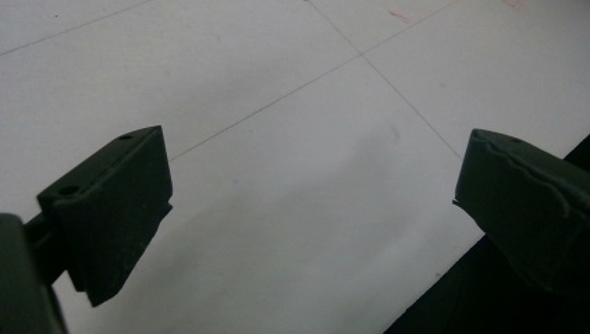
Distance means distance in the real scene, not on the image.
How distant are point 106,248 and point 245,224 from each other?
65mm

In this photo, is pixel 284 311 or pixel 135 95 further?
pixel 135 95

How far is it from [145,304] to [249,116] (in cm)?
8.8

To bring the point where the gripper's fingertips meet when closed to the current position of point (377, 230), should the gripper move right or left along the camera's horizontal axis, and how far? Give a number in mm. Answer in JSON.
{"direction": "right", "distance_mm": 31}

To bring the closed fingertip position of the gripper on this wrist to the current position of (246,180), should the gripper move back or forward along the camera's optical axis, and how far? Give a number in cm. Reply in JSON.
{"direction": "forward", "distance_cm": 2.4}

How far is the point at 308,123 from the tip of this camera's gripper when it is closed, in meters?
0.04

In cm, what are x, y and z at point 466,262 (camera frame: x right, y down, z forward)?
(7.3, 4.0, 12.7)

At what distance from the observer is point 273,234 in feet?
0.41

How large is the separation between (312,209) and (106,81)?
0.12m

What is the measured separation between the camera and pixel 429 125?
15.4cm

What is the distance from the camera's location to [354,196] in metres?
0.13

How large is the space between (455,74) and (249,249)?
147 mm

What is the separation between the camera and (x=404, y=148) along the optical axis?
147mm

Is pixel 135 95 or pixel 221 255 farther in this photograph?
pixel 135 95

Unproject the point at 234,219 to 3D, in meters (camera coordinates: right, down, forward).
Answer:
(-0.025, 0.021, 0.124)

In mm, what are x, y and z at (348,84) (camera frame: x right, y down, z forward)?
(28, -44, 159)

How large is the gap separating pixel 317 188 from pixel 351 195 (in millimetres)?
15

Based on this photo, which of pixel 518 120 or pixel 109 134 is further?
pixel 518 120

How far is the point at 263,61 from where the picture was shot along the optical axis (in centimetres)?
15.8

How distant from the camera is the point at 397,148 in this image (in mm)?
147

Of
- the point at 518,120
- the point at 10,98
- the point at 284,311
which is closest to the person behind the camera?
the point at 284,311

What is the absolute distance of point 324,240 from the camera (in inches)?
4.92

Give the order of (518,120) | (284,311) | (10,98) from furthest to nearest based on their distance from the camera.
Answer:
(518,120) > (10,98) > (284,311)

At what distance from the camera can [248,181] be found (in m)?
0.13

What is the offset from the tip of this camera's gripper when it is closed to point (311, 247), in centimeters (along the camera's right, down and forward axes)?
(0.2, 3.7, 1.5)

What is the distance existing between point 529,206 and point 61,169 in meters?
0.16

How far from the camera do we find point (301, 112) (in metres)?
0.15
